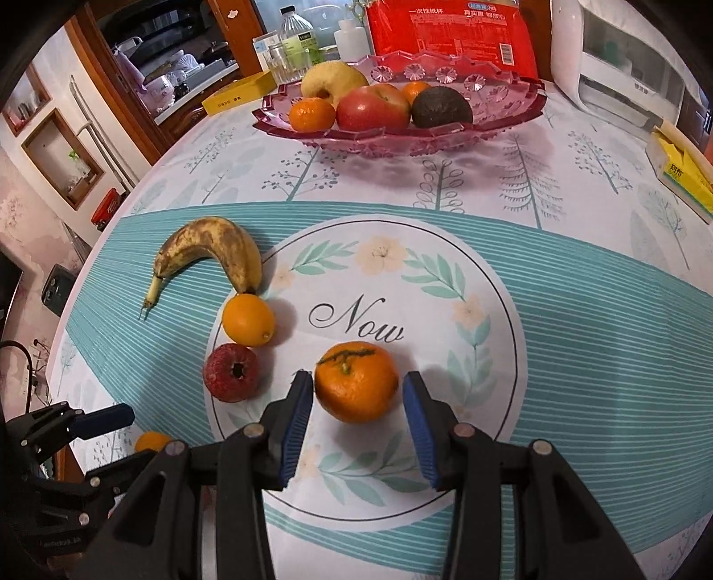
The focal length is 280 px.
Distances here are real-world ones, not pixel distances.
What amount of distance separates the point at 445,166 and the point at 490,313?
144 millimetres

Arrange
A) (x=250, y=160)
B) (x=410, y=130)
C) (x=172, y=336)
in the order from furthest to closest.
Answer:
(x=250, y=160), (x=172, y=336), (x=410, y=130)

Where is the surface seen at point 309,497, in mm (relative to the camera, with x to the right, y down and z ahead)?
(-26, 103, 120)

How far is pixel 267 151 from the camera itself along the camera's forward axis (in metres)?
0.28

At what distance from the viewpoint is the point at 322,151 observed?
0.842 ft

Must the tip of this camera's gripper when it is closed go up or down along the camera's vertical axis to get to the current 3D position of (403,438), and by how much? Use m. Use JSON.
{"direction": "down", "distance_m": 0.031}

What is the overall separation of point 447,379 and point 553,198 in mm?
182

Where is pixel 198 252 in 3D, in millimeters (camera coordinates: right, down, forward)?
(-138, -47, 203)

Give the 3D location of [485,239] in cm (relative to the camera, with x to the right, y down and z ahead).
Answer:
(8.8, -4.7, 16.9)

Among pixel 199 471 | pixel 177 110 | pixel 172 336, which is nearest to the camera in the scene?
pixel 199 471

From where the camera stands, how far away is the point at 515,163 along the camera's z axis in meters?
0.20

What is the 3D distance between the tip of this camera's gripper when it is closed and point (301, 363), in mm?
44

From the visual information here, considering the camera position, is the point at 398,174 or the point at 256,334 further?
the point at 398,174

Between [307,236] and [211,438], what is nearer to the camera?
[211,438]

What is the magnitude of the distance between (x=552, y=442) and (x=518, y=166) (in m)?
0.23

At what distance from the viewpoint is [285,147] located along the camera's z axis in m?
0.28

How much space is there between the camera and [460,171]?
204mm

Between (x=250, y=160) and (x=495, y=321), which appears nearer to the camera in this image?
(x=495, y=321)

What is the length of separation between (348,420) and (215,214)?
24.4cm

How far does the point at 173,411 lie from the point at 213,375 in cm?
7.6

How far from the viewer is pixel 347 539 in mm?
106

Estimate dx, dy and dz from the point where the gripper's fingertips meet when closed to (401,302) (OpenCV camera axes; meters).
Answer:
(0.025, -0.039, 0.032)

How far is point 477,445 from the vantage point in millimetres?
70

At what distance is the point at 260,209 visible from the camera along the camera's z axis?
0.756 ft

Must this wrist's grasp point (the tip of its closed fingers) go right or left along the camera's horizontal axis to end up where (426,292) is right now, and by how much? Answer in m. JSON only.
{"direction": "right", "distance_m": 0.041}

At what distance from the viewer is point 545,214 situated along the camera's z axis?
6.64 inches

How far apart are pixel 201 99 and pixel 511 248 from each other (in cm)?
173.0
